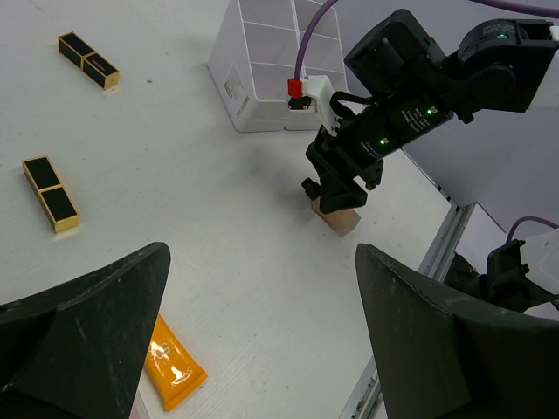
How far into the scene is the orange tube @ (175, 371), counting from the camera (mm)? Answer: Estimated at 313 mm.
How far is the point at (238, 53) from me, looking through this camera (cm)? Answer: The point at (238, 53) sits about 46.8 cm away.
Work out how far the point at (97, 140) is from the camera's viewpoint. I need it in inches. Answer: The point at (97, 140) sits about 15.7 in away.
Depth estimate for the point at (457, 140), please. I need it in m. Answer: The depth is 0.711 m.
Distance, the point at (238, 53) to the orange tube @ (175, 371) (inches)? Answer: Roughly 15.7 in in a straight line.
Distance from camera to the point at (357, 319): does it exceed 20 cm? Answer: Yes.
